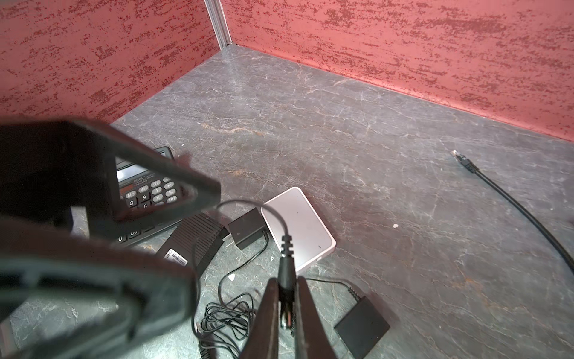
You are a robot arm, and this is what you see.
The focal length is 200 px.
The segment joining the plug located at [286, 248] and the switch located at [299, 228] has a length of 18.3cm.
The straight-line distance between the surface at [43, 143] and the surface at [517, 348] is 40.9cm.
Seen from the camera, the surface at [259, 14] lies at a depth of 57.5cm.
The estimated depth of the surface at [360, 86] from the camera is 47.2cm.
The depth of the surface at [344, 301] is 24.8cm.
